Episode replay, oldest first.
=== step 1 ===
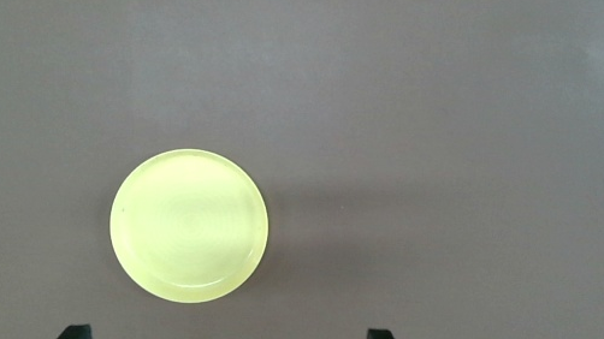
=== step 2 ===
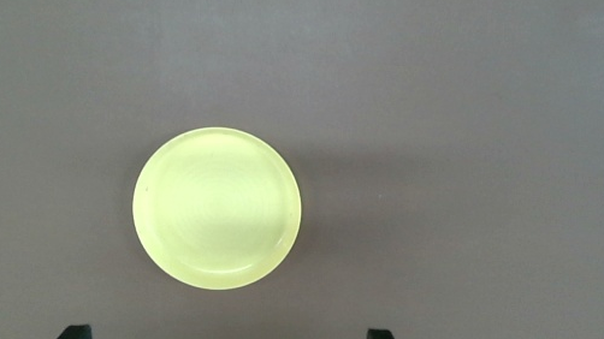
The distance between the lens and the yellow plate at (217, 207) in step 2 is 528 mm.
